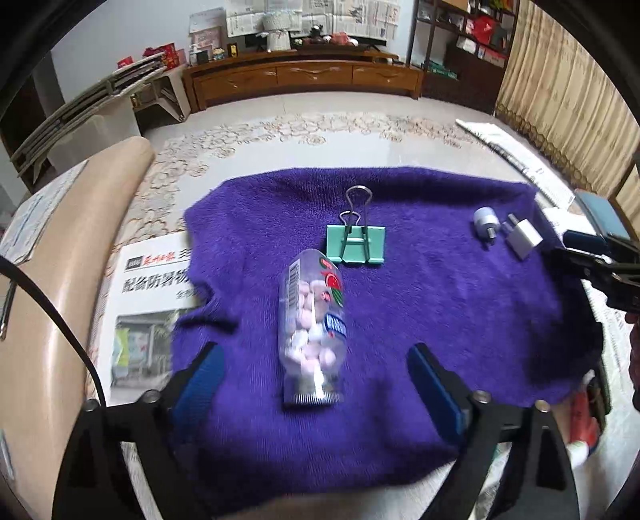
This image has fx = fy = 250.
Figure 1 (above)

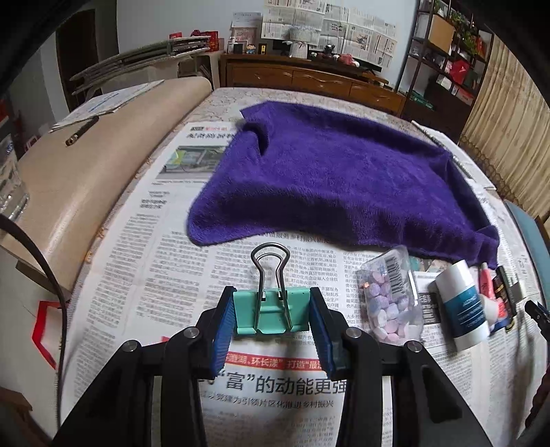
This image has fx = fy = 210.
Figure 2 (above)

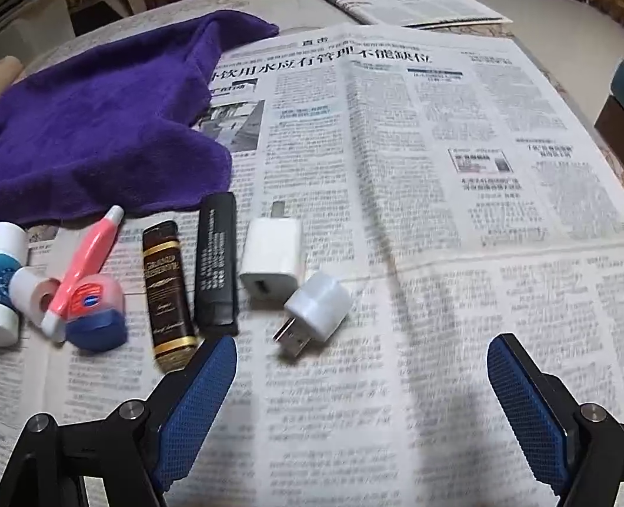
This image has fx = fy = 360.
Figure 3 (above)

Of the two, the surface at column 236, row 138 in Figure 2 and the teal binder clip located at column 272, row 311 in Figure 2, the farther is the surface at column 236, row 138 in Figure 2.
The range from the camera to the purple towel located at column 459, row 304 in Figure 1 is 15.5cm.
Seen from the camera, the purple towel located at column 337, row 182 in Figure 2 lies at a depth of 20.5cm.
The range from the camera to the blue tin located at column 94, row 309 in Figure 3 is 15.2cm.
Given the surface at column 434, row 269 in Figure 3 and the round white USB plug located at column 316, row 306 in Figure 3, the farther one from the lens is the surface at column 434, row 269 in Figure 3.
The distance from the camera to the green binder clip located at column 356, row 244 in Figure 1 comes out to 16.5cm.
